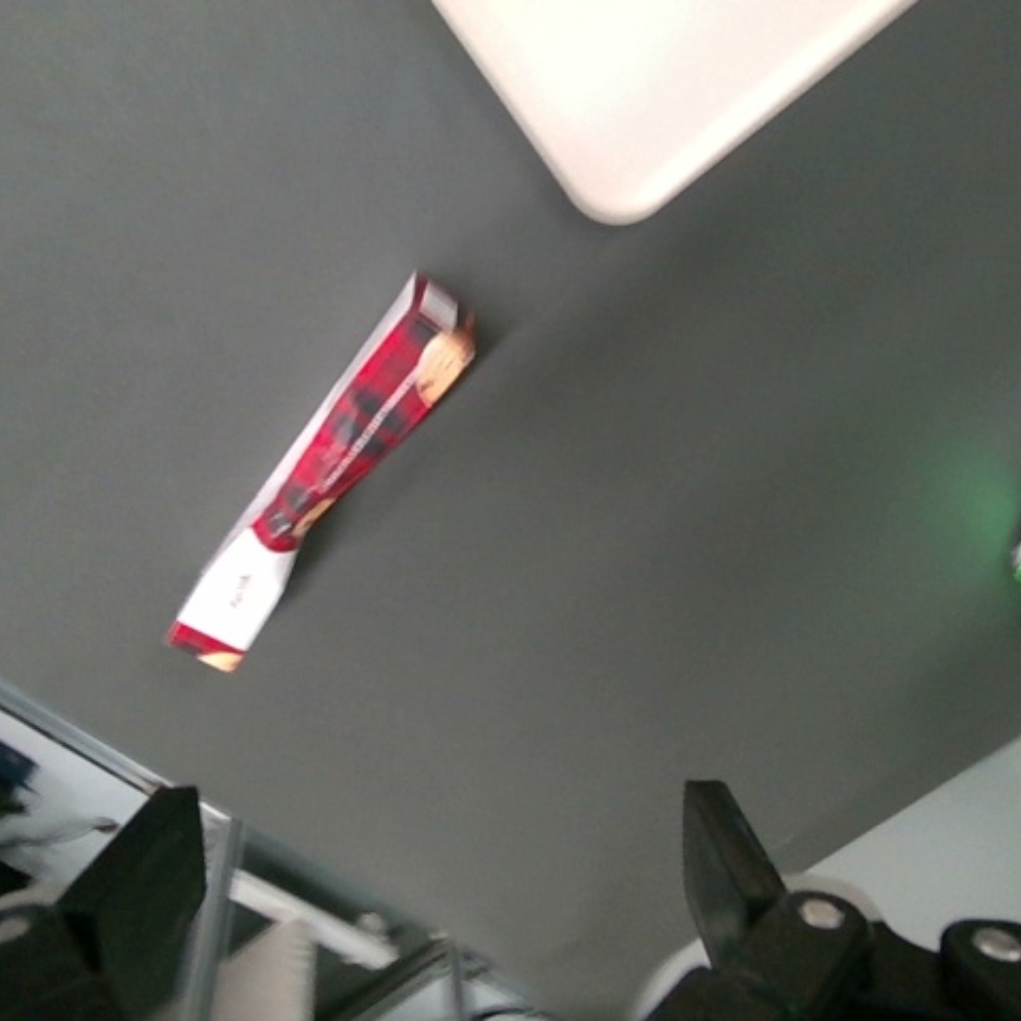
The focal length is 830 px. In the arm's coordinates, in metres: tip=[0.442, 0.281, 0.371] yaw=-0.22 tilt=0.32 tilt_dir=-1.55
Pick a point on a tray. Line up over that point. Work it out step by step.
Tray: at (662, 86)
Where the gripper would land: (422, 351)
Error right in the picture ≈ 0.137 m
Error up in the picture ≈ 0.126 m
Picture right, in the arm's axes = (cos(yaw), sin(yaw)) = (cos(-0.22), sin(-0.22)) = (0.976, -0.218)
Picture up, in the arm's axes = (-sin(yaw), cos(yaw)) = (0.218, 0.976)
Move = error right × picture right + error up × picture up = 0.137 × (0.976, -0.218) + 0.126 × (0.218, 0.976) = (0.161, 0.093) m
New position = tip + move = (0.442, 0.281) + (0.161, 0.093) = (0.603, 0.374) m
Length of the move = √(0.161² + 0.093²) = 0.186 m
Lined up to begin with (within 0.02 m)? 0.186 ≥ 0.02, so no
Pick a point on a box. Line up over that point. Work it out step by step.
Box: at (332, 469)
Where the gripper would land: (422, 351)
Error right in the picture ≈ -0.053 m
Error up in the picture ≈ -0.063 m
Picture right, in the arm's axes = (cos(yaw), sin(yaw)) = (cos(-0.22), sin(-0.22)) = (0.976, -0.218)
Picture up, in the arm's axes = (-sin(yaw), cos(yaw)) = (0.218, 0.976)
Move = error right × picture right + error up × picture up = -0.053 × (0.976, -0.218) + (-0.063) × (0.218, 0.976) = (-0.065, -0.050) m
New position = tip + move = (0.442, 0.281) + (-0.065, -0.050) = (0.377, 0.231) m
Length of the move = √((-0.065)² + (-0.050)²) = 0.082 m
Lined up to begin with (within 0.02 m)? 0.082 ≥ 0.02, so no
